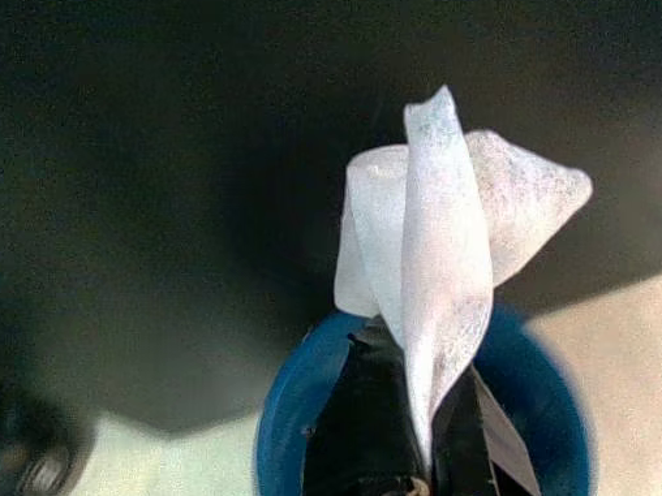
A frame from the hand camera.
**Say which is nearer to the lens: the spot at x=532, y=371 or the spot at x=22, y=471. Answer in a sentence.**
Comparing the spot at x=532, y=371 and the spot at x=22, y=471, the smaller distance from the camera belongs to the spot at x=532, y=371.

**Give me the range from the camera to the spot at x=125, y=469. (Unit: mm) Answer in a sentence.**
In camera coordinates, the spot at x=125, y=469 has a depth of 734 mm.

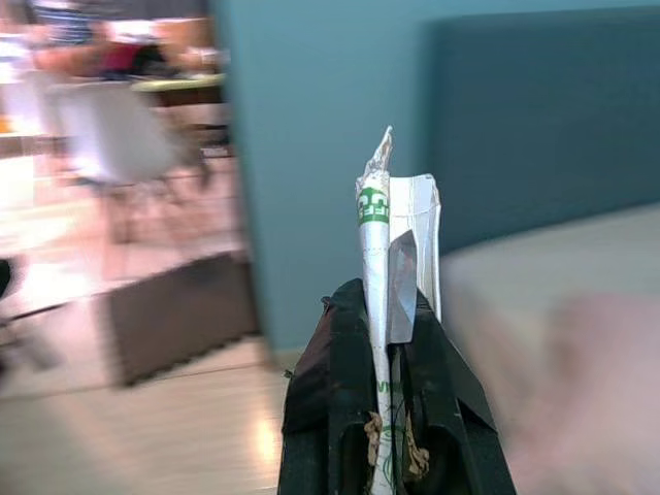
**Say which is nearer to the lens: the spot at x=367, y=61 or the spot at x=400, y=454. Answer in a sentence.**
Comparing the spot at x=367, y=61 and the spot at x=400, y=454, the smaller distance from the camera belongs to the spot at x=400, y=454.

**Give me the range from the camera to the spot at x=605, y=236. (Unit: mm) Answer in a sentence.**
In camera coordinates, the spot at x=605, y=236 has a depth of 883 mm.

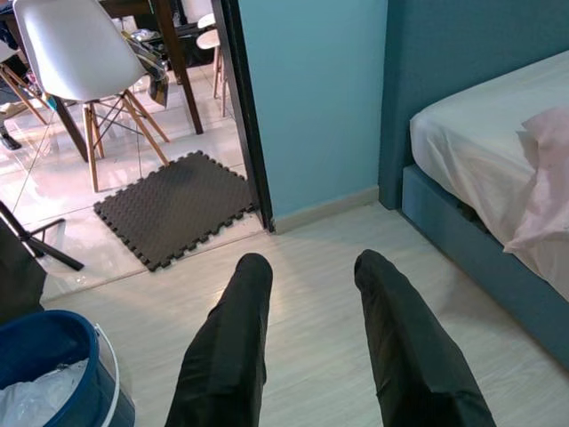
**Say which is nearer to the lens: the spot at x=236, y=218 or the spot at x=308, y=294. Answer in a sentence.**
Comparing the spot at x=236, y=218 and the spot at x=308, y=294, the smaller distance from the camera belongs to the spot at x=308, y=294.

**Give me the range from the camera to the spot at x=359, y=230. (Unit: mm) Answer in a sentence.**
In camera coordinates, the spot at x=359, y=230 has a depth of 1231 mm.

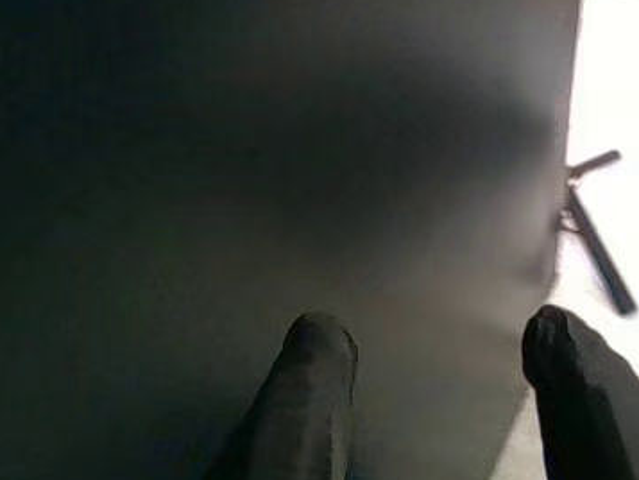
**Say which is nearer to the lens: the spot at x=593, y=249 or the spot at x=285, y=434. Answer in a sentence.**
Comparing the spot at x=593, y=249 and the spot at x=285, y=434, the smaller distance from the camera belongs to the spot at x=285, y=434.

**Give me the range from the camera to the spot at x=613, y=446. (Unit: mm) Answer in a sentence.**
In camera coordinates, the spot at x=613, y=446 has a depth of 70 mm.

